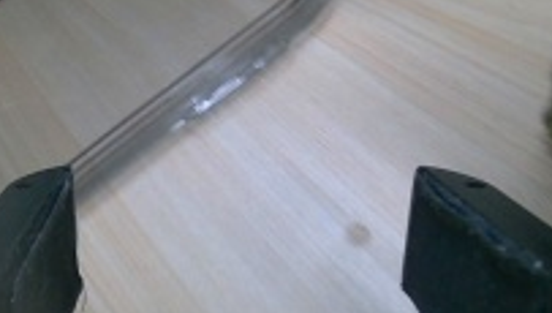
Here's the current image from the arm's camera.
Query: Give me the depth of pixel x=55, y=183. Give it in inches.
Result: 3.6
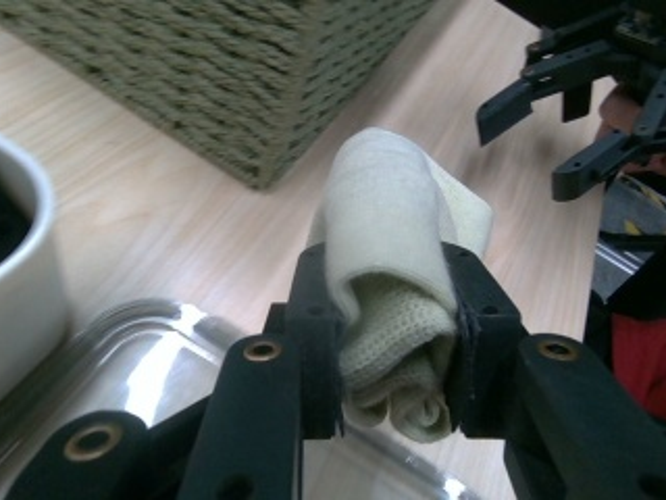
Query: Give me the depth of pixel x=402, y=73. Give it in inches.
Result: 13.5
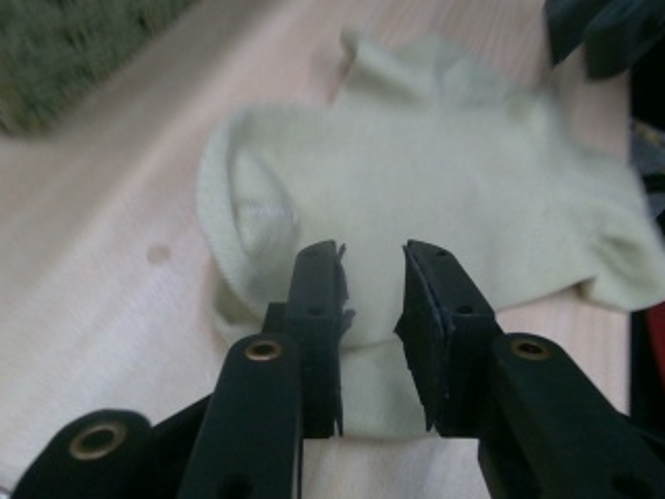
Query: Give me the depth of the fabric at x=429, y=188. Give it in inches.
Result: 6.1
